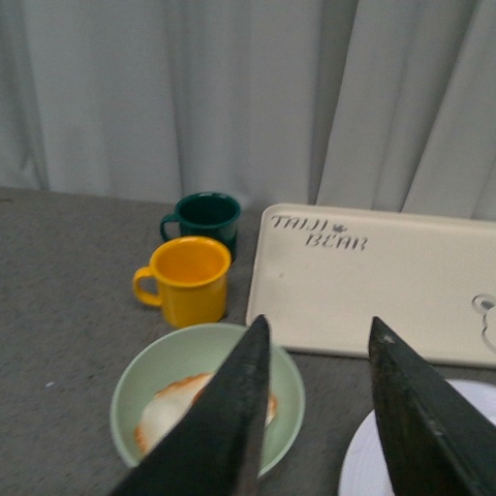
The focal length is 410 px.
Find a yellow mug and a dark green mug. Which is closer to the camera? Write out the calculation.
Yellow mug: pixel (189, 266), depth ≈ 42.9 cm
Dark green mug: pixel (204, 214), depth ≈ 50.5 cm
Depths: 42.9 < 50.5
Closer to the camera: yellow mug
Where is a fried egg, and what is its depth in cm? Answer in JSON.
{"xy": [171, 403], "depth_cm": 32.0}
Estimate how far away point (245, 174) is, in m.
0.596
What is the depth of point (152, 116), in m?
0.546
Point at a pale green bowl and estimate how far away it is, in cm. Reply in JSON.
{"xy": [191, 350], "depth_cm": 34.3}
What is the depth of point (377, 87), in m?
0.497
